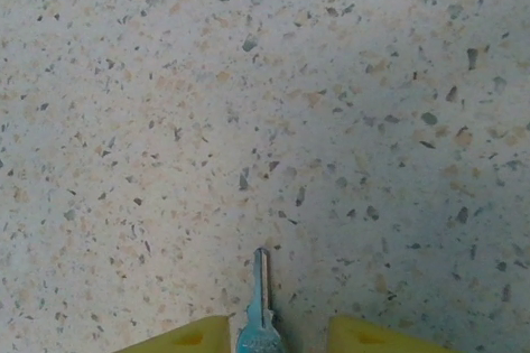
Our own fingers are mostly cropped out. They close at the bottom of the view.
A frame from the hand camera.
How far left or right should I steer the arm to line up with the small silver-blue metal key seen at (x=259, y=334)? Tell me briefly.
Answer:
From here, 0.5 cm to the left.
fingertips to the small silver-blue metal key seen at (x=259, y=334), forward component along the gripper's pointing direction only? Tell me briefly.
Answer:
Roughly 1.1 cm ahead of the tips.
